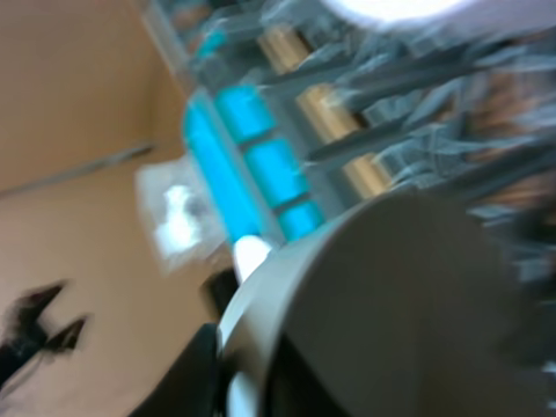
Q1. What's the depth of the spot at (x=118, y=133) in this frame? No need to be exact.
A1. 41 in

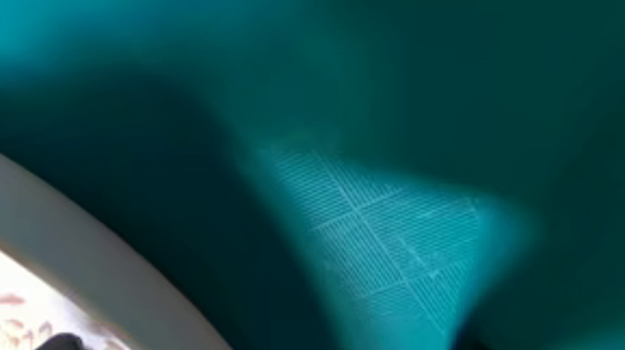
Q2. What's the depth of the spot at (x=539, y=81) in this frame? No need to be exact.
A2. 3 in

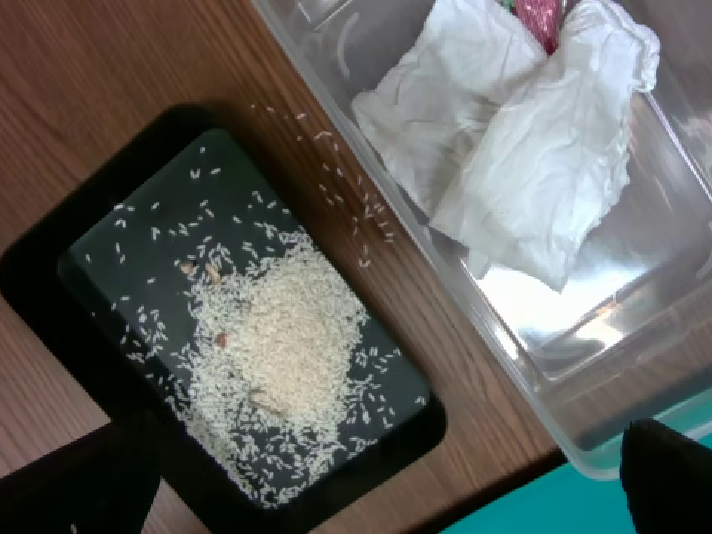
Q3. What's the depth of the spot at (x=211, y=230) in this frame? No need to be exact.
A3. 14 in

